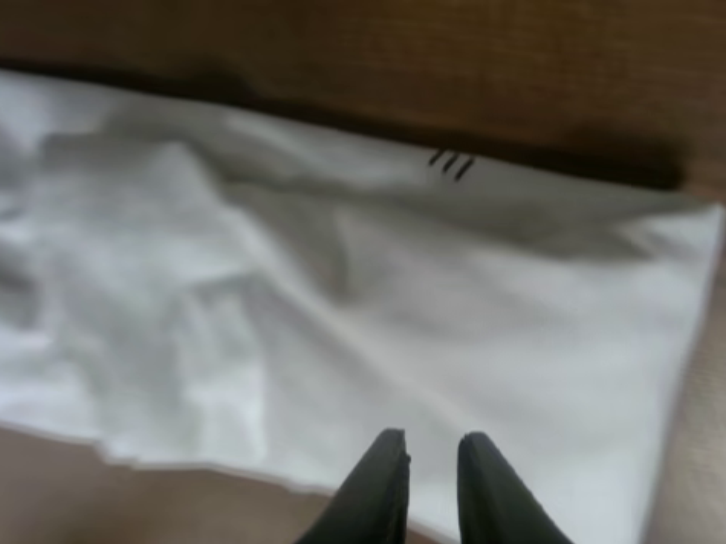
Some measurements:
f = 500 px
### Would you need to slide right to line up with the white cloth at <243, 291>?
No

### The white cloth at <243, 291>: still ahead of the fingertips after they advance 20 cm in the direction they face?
No

